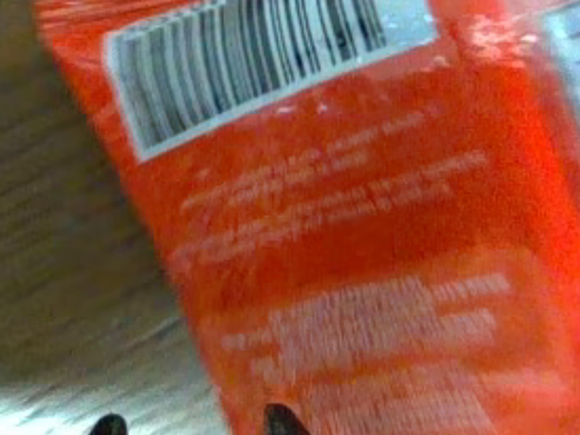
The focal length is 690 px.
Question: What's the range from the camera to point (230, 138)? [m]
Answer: Somewhere near 0.117m.

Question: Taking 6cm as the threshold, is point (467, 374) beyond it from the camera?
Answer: Yes

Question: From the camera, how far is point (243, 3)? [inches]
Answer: About 4.5in.

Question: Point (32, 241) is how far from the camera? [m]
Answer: Depth: 0.113m.

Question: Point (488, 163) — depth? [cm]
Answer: Looks like 12.3cm.

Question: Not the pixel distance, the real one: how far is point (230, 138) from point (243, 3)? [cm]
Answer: Approximately 2.3cm.

